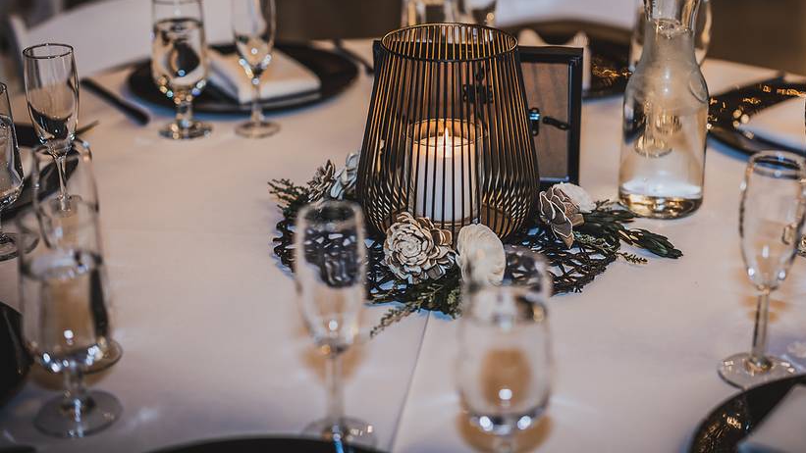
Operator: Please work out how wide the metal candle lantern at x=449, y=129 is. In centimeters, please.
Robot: That'd be about 16.6 cm.
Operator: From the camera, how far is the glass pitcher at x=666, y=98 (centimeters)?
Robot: It's 168.1 cm away.
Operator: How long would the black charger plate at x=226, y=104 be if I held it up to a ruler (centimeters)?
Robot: 30.2 cm, roughly.
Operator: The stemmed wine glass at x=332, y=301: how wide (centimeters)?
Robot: Somewhere near 5.7 cm.
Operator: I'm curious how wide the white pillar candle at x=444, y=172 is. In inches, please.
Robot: About 2.6 in across.
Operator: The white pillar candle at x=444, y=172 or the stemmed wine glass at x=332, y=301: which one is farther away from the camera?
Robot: Probably the white pillar candle.
